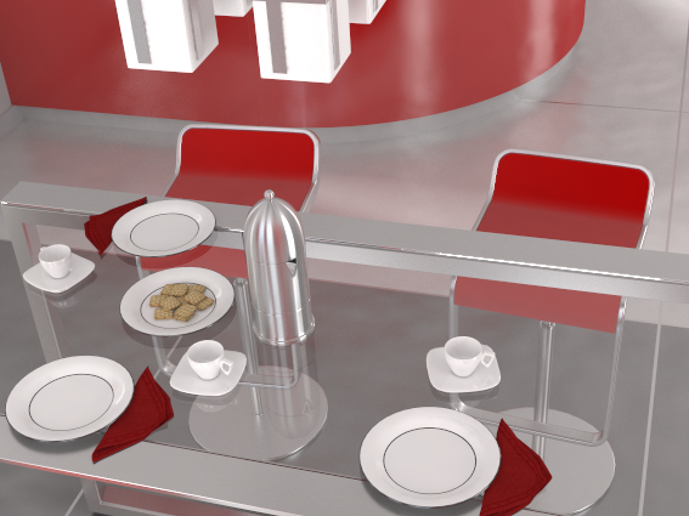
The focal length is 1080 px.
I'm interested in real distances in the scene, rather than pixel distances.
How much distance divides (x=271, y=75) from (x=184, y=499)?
5.86 ft

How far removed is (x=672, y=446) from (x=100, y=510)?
1763mm

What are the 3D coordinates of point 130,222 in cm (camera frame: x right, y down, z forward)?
(-45, -7, 225)

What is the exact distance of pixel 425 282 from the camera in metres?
2.03

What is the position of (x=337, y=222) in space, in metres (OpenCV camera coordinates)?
(-0.02, -0.07, 2.22)

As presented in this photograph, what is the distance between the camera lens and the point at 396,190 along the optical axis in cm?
424

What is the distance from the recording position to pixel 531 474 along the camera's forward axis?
1.61m

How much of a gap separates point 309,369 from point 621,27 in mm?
4060

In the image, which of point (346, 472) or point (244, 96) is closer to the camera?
point (346, 472)

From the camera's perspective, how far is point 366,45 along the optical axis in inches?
170

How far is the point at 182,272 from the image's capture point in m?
2.08

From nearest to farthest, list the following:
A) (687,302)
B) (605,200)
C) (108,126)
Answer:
(687,302), (605,200), (108,126)

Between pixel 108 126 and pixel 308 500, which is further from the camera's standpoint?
pixel 108 126

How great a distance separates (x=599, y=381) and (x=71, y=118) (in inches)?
142

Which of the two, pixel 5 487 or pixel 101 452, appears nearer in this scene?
pixel 101 452

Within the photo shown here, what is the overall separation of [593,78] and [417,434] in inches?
141

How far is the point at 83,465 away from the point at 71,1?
3.20m

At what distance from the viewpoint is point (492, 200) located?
9.00 feet

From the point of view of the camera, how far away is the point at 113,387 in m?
1.83

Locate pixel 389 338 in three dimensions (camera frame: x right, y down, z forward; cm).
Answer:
(8, 14, 190)

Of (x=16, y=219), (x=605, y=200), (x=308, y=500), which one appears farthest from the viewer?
(x=605, y=200)

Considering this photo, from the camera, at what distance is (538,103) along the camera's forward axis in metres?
4.78

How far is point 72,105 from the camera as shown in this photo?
4777 millimetres
